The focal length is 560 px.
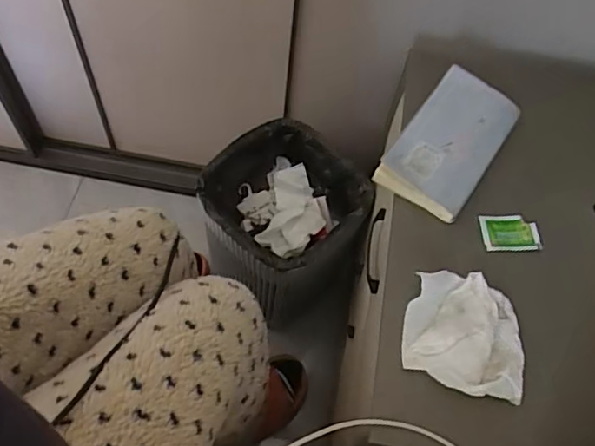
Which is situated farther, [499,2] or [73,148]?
[73,148]

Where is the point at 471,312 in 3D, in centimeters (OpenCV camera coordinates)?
(16.2, 8.4, 53.1)

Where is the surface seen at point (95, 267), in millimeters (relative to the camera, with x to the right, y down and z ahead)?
(-187, 41, 520)

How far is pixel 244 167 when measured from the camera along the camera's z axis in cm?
93.2

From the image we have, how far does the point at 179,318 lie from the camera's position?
49.9cm

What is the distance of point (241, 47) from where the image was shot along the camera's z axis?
103.7 cm

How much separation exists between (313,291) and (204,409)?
1.817 feet

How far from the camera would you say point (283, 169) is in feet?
3.053

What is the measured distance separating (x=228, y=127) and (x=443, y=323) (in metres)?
0.809

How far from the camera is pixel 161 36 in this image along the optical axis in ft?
3.208

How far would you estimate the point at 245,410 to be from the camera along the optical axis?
59.4cm

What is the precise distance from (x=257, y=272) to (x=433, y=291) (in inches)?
13.59

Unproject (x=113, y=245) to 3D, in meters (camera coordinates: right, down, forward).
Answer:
(-0.178, 0.022, 0.541)

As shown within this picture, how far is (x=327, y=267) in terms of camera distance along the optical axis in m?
0.988

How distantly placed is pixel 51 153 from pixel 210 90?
1.168 feet

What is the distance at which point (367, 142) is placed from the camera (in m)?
1.034

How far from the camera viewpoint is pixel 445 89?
0.632m

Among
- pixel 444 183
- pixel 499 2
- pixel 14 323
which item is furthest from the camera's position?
pixel 499 2

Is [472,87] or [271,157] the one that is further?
[271,157]

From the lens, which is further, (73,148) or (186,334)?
(73,148)

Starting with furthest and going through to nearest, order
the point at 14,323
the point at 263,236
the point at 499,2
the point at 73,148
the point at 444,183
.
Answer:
1. the point at 73,148
2. the point at 263,236
3. the point at 499,2
4. the point at 444,183
5. the point at 14,323

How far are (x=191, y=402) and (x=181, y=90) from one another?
0.800 meters

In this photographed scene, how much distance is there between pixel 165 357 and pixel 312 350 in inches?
23.35
